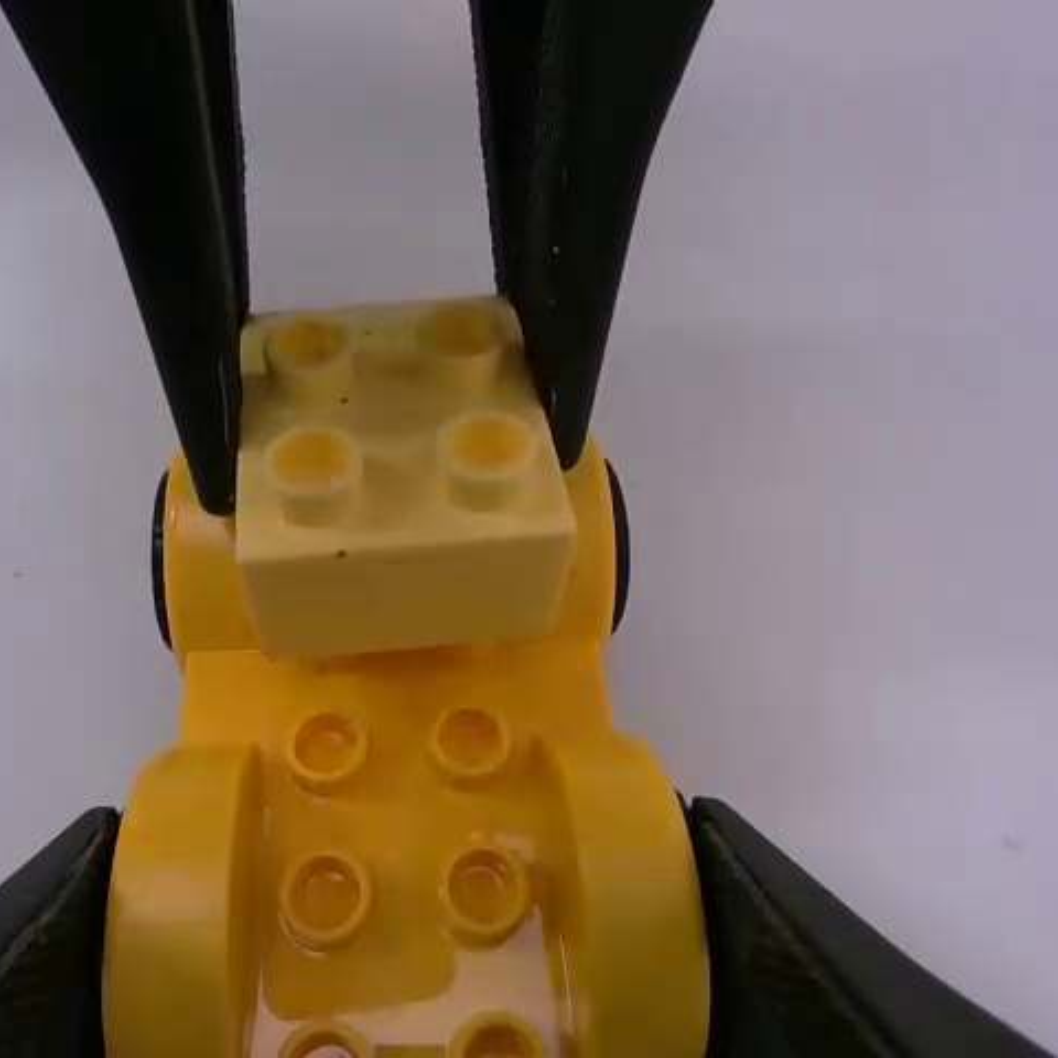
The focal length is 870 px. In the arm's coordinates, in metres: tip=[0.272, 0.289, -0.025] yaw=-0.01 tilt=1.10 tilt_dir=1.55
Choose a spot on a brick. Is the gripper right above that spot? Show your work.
Brick: at (406, 578)
Where the gripper would land: (410, 856)
Gap right in the picture ≈ 0.000 m
Gap up in the picture ≈ 0.018 m
Picture right, in the arm's axes = (cos(yaw), sin(yaw)) = (cos(-0.01), sin(-0.01)) = (1.000, -0.010)
Picture up, in the arm's axes = (-sin(yaw), cos(yaw)) = (0.010, 1.000)
Move = gap right × picture right + gap up × picture up = 0.000 × (1.000, -0.010) + 0.018 × (0.010, 1.000) = (0.000, 0.018) m
Goal = tip + move = (0.272, 0.289) + (0.000, 0.018) = (0.272, 0.307) m
Length of the move = √(0.000² + 0.018²) = 0.018 m
Lined up (within 0.02 m)? 0.018 < 0.02, so yes
